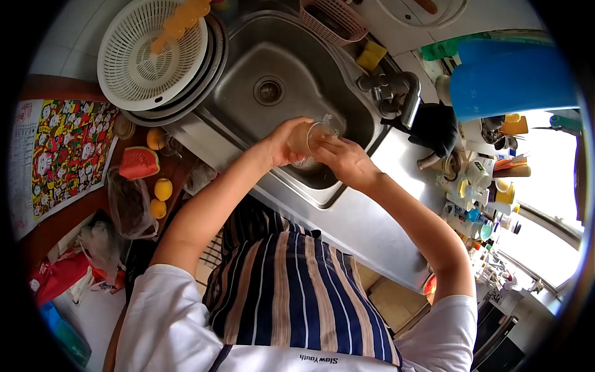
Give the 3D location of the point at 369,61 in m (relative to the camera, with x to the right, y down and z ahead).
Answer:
(0.201, -0.328, 0.430)

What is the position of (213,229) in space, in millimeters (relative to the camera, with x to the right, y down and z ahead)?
(-139, 84, 284)

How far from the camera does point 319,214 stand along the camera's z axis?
22.30 inches

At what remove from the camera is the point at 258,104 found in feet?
1.99

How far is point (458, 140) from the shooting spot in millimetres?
454

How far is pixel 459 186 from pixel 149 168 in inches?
39.90

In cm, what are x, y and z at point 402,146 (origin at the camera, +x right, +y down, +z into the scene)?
(61.9, -18.9, 99.0)

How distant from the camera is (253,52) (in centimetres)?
52.7

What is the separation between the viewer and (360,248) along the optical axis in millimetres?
631

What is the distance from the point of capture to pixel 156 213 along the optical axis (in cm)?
50.2

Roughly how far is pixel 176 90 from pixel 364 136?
532 millimetres

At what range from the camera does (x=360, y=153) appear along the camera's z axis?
1.099 feet

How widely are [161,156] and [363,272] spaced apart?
6.590 ft

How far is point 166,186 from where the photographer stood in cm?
51.8

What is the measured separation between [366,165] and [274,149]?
0.17 meters

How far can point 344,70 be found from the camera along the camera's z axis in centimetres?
46.3
